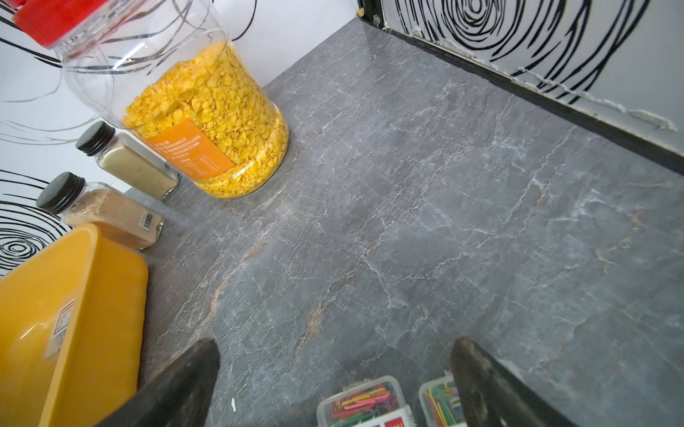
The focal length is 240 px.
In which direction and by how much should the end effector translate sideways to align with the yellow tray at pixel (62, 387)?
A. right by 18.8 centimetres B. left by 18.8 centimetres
B
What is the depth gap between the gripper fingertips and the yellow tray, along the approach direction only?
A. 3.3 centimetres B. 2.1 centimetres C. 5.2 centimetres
A
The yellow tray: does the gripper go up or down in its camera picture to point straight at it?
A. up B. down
B
